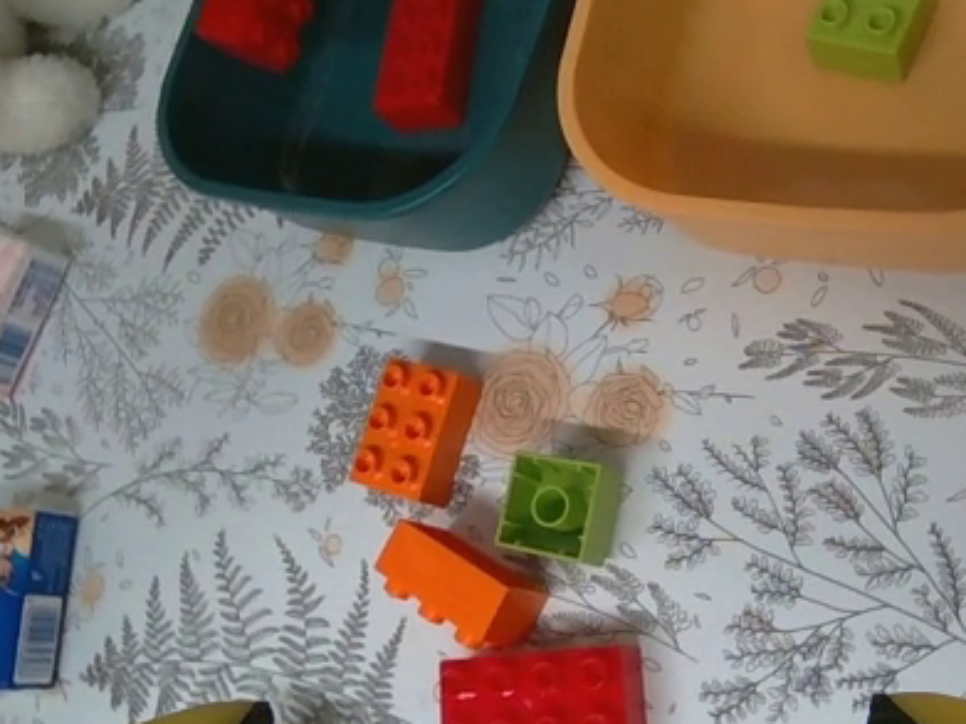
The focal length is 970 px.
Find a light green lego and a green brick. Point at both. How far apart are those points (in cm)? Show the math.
Light green lego: at (870, 23), depth ≈ 30.7 cm
Green brick: at (559, 512), depth ≈ 32.1 cm
Offset across the image ≈ 18.7 cm
Depth offset = 32.1 - 30.7 = 1.4 cm
Distance = √(offset across the image² + depth offset²) = √(18.7² + 1.4²) = 18.8 cm
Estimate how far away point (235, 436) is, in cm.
40.1
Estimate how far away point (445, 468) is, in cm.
34.6
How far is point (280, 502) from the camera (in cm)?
38.2
